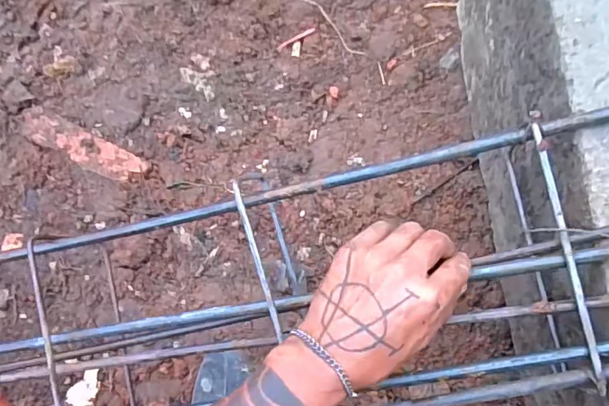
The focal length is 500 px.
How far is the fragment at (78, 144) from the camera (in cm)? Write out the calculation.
Opposite edges: (24, 113), (145, 174)
Real size ~ 16.6 cm
Size in the image = sqrt((145 - 24)**2 + (174 - 113)**2) = 136 px
Depth = focal length * real size / size in the image = 500 * 16.6 / 136 = 61.0 cm
